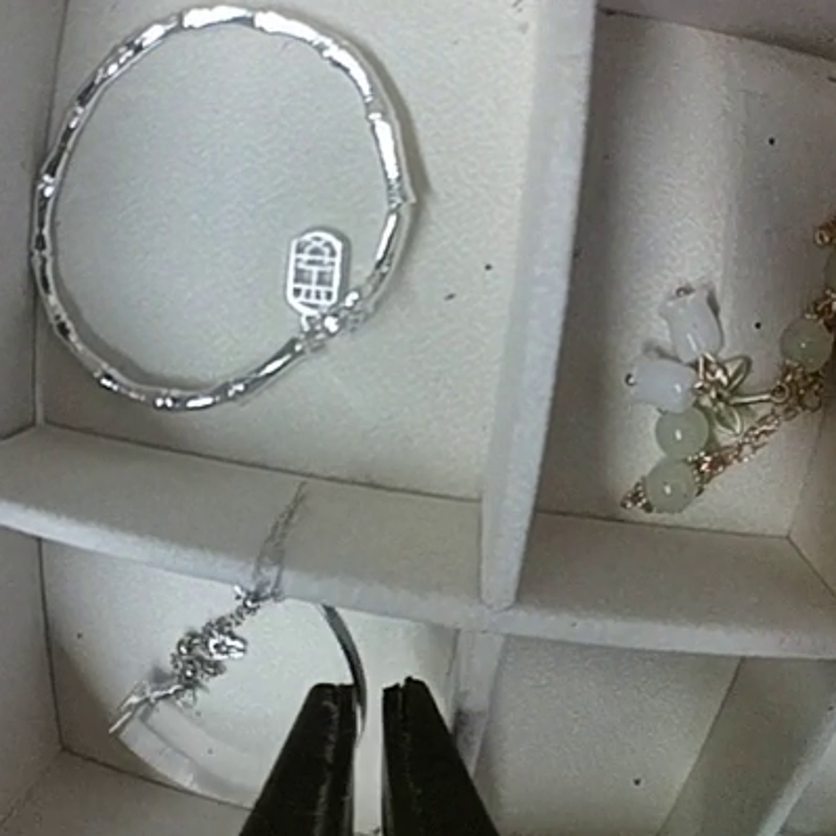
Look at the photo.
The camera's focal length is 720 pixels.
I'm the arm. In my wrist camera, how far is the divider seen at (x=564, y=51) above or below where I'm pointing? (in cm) Up by 8.5 centimeters
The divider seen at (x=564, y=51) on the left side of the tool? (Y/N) N
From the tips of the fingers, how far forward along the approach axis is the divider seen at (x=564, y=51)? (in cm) 1.2 centimeters
